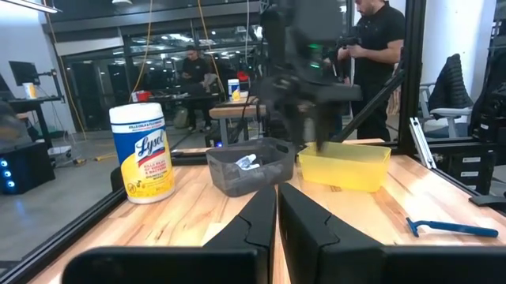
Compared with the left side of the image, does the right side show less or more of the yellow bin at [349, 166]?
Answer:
more
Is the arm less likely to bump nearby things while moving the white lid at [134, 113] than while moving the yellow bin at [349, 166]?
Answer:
yes
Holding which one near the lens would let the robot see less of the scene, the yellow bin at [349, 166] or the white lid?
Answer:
the yellow bin
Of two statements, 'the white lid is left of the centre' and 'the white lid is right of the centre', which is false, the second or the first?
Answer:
the second
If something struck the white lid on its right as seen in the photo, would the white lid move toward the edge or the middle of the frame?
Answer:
the edge
